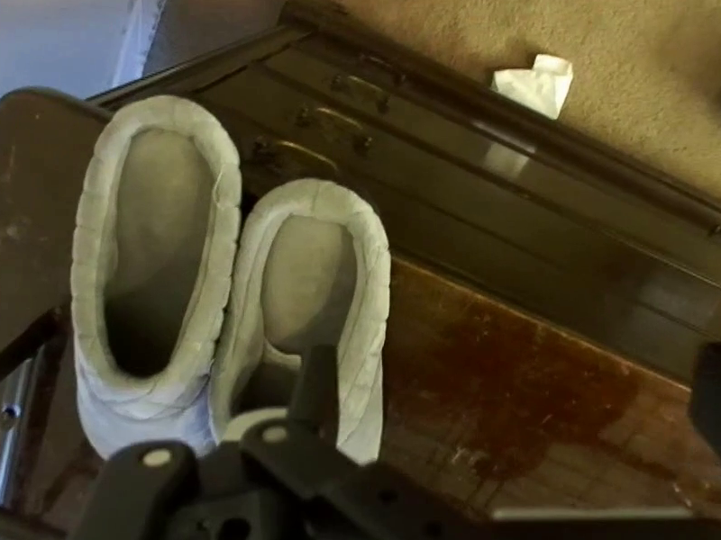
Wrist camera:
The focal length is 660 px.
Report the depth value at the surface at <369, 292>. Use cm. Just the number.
35.8

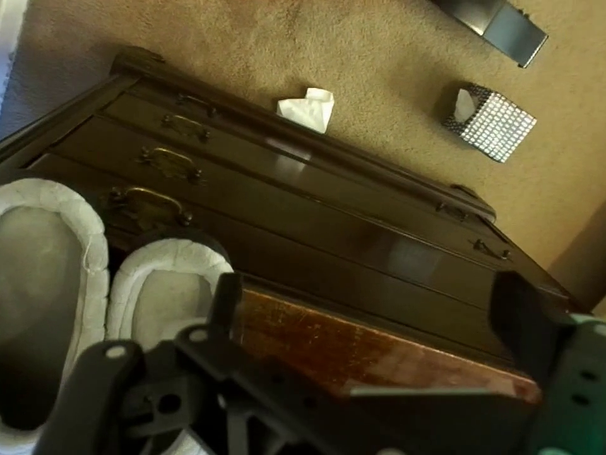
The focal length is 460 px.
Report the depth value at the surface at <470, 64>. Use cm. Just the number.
106.2

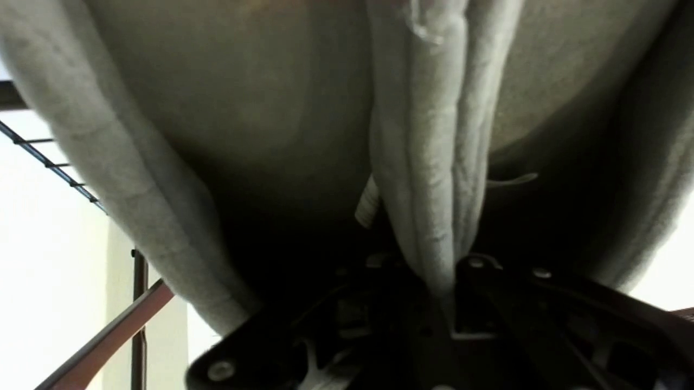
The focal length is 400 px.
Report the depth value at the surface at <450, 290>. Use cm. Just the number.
11.7

